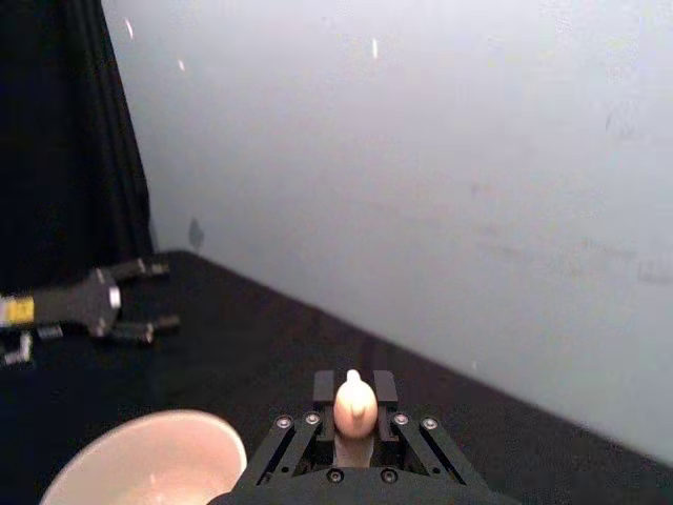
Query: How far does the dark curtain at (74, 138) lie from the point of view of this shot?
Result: About 0.911 m
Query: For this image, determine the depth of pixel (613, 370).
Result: About 0.375 m
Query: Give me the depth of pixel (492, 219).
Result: About 0.415 m
